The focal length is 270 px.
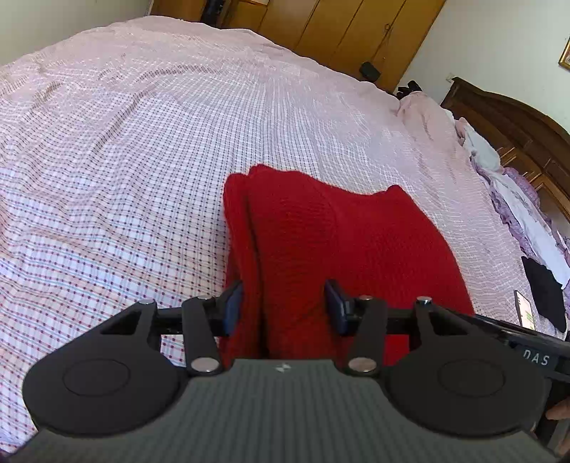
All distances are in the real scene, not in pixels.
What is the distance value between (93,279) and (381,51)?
10.138 ft

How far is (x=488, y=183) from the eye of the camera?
84.9cm

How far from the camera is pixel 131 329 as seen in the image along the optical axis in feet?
0.262

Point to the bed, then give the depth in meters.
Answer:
[143, 142], 0.276 meters

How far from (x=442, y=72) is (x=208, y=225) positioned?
106.32 inches

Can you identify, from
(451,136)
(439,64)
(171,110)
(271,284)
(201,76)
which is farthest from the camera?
(439,64)

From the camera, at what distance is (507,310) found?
36.7 cm

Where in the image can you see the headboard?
(513, 121)

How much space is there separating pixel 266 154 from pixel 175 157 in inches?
5.21

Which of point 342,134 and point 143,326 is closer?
point 143,326

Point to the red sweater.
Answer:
(342, 242)

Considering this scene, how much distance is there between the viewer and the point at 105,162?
0.232 meters

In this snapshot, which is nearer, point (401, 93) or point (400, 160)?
point (400, 160)

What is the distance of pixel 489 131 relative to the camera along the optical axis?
4.223ft

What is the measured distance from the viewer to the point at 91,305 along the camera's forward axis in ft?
0.463

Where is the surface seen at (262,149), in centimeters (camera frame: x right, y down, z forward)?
(-3.6, -11.1, 37.4)

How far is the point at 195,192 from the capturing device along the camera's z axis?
258 millimetres

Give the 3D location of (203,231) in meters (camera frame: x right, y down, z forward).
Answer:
(-0.074, 0.005, 0.230)

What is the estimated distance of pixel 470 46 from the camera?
1556mm

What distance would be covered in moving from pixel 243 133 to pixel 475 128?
1.780m
